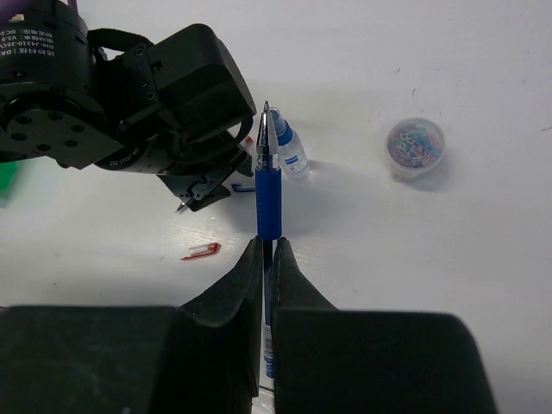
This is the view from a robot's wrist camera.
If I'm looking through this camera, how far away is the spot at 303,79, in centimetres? 45.7 centimetres
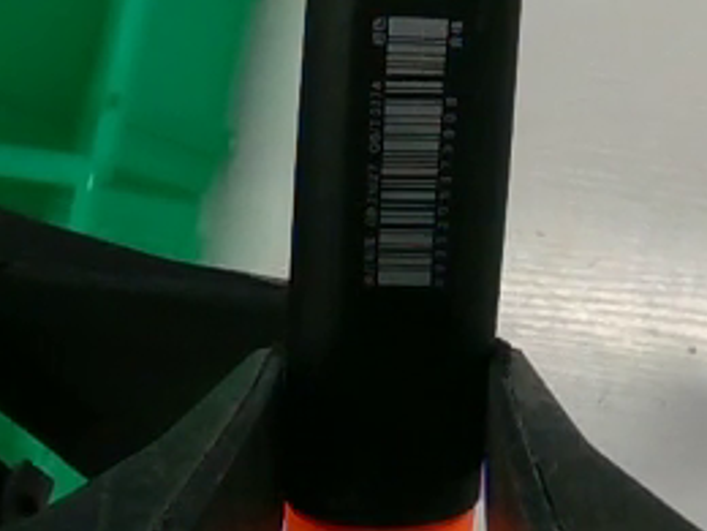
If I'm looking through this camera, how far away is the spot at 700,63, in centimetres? 40.4 centimetres
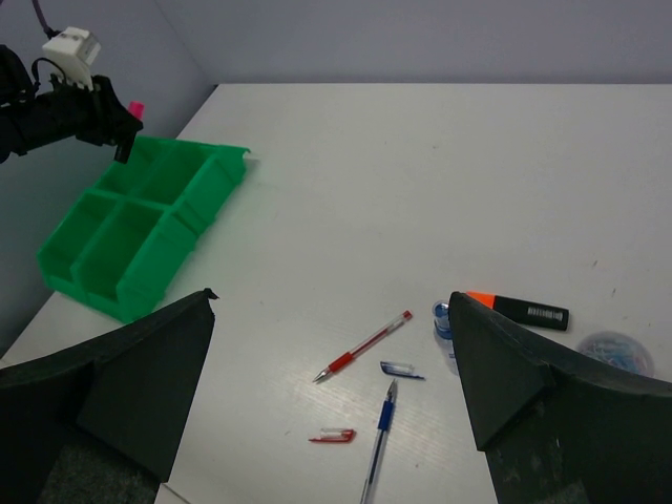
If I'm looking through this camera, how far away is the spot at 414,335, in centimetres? 46.8 centimetres
